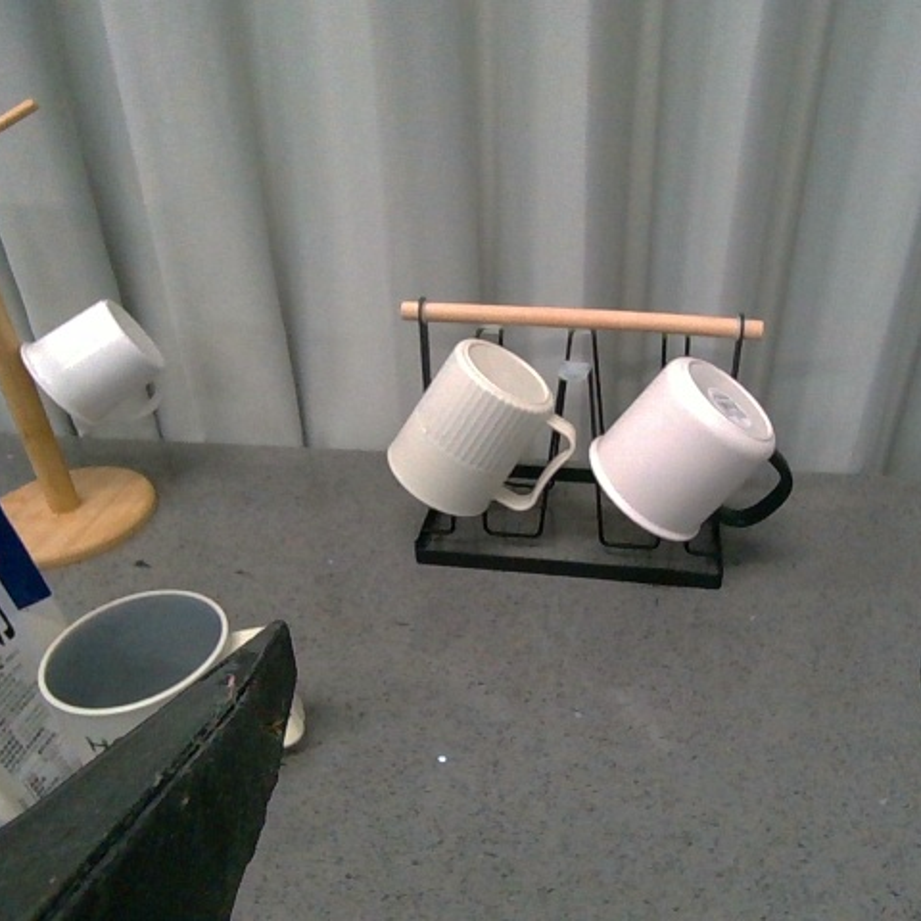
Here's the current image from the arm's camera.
Question: Where along the depth axis is the cup at [488, 403], counting from the camera? No need to be exact.
Answer: around 48 cm

Question: If you want to line up with the cup at [488, 403], is it a left or a right move?
Answer: left

